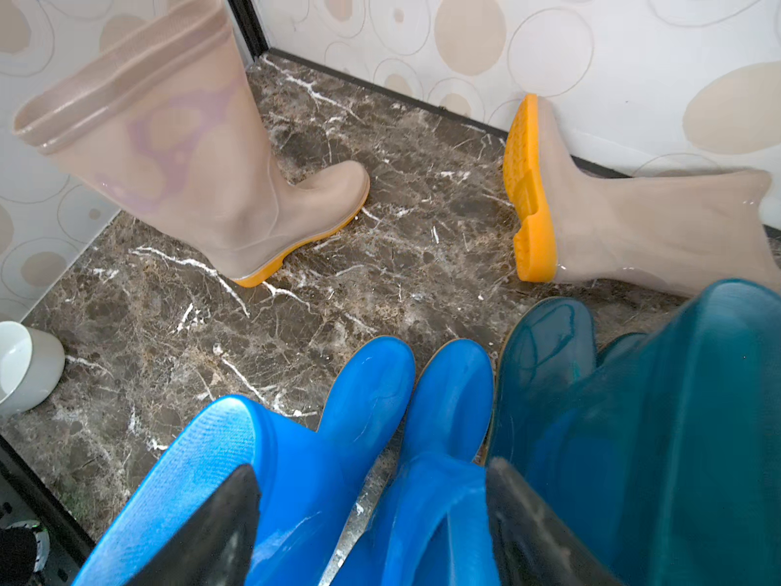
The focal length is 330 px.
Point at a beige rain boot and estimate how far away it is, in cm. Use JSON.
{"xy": [664, 234], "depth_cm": 38.0}
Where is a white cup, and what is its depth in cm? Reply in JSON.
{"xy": [11, 362], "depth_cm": 45.0}
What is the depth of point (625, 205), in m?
0.390
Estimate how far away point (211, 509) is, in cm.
7.5
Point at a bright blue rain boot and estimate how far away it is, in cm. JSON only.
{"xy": [311, 469], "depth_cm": 19.4}
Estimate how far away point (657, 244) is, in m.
0.377
